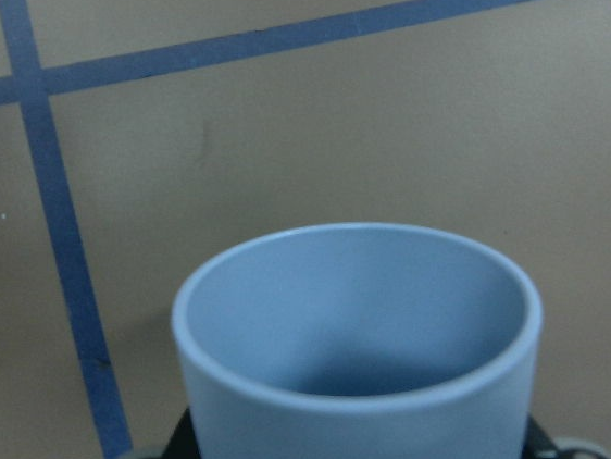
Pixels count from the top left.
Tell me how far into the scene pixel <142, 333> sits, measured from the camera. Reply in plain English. In camera coordinates, pixel <142, 333> has a depth of 17.9 centimeters.
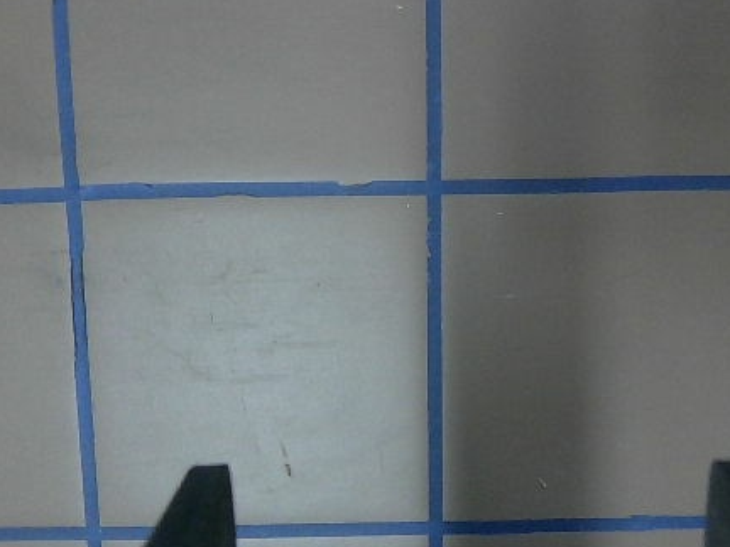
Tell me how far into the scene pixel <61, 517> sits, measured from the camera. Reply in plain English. In camera coordinates, pixel <61, 517> has a depth of 54.1 centimeters.
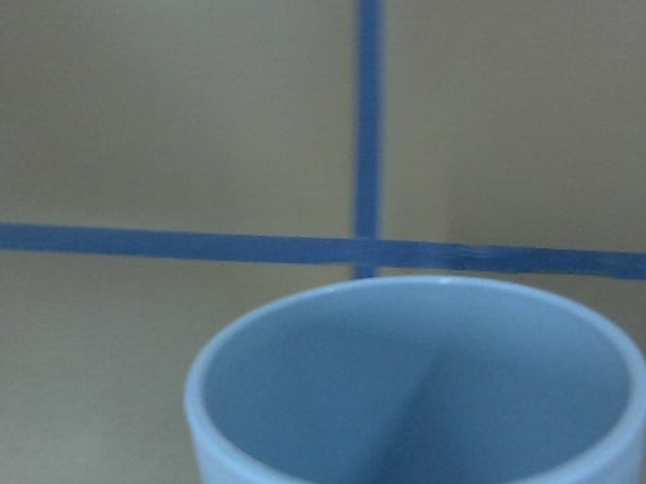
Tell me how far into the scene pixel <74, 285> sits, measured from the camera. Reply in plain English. In camera coordinates, pixel <74, 285> has a depth of 24.5 centimeters.
